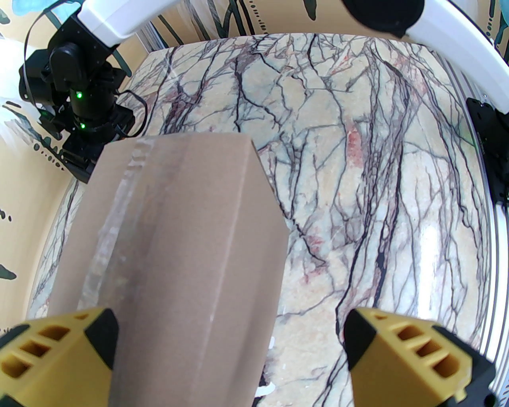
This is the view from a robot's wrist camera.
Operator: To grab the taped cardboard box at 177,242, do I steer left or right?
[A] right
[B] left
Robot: B
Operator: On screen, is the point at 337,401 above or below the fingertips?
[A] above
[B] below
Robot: B
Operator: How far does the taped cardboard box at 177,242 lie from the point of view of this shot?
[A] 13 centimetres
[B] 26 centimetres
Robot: A
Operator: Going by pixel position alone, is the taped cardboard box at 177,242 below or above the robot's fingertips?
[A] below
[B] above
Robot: B
